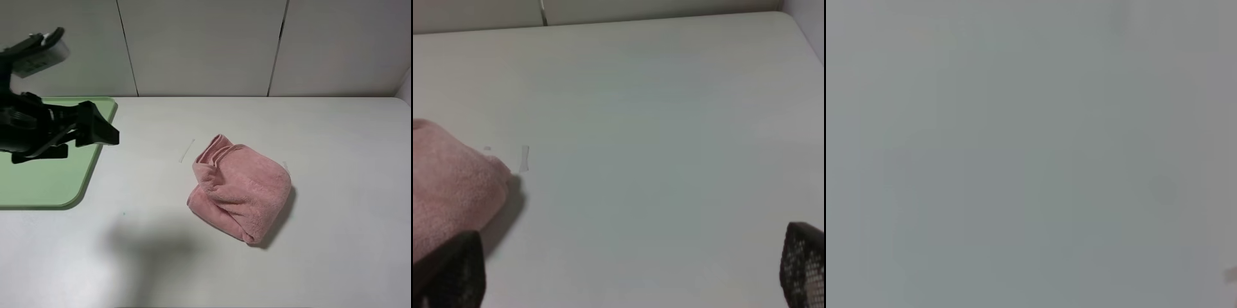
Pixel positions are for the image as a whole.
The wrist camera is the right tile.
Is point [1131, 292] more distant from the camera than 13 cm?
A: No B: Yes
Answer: B
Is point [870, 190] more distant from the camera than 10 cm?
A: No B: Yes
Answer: B
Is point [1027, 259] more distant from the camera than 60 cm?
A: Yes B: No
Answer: B
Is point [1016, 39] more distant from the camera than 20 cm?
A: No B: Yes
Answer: B
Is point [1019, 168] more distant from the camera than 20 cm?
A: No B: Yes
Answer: B
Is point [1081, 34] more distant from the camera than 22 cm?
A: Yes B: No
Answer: A
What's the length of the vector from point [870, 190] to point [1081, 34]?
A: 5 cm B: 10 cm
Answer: B
